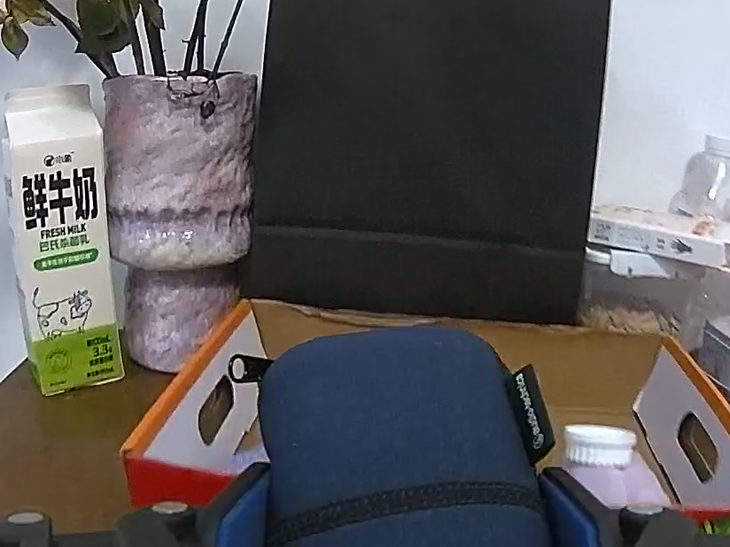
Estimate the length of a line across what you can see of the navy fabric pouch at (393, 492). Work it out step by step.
Actual size: about 5.7 cm
Edge pixels: (270, 493), (539, 492)
Apparent size = sqrt((539 - 270)^2 + (493 - 492)^2) = 269 px
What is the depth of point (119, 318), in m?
0.531
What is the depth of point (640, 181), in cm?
59.2
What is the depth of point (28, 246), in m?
0.421
